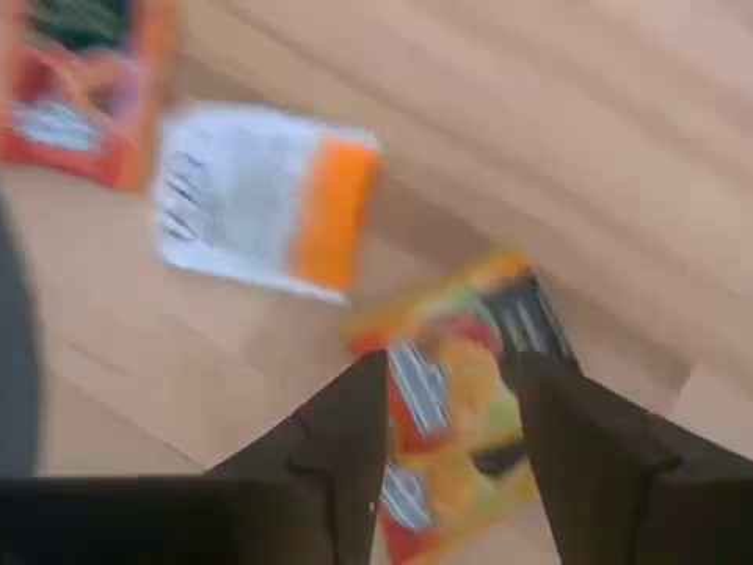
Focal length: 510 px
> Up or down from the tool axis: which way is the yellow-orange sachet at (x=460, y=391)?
down
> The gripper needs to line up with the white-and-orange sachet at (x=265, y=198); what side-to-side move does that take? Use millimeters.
left: 64
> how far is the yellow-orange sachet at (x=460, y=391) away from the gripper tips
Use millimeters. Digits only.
80
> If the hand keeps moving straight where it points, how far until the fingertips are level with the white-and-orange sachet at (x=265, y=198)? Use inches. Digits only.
3.7
